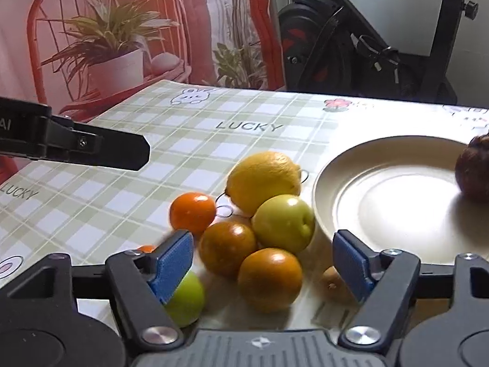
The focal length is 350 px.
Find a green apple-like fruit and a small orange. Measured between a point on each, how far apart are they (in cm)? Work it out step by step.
Green apple-like fruit: at (285, 220), depth ≈ 24.6 cm
Small orange: at (192, 212), depth ≈ 28.4 cm
Offset in the image plane ≈ 7.4 cm
Depth offset = 28.4 - 24.6 = 3.8 cm
Distance = √(offset in the image plane² + depth offset²) = √(7.4² + 3.8²) = 8.3 cm
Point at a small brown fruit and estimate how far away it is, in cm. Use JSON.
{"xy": [485, 170], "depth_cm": 23.4}
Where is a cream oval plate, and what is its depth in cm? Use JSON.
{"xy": [393, 191], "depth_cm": 30.1}
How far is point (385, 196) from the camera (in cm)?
29.7
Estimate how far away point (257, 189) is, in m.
0.280
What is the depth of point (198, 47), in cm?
92.1
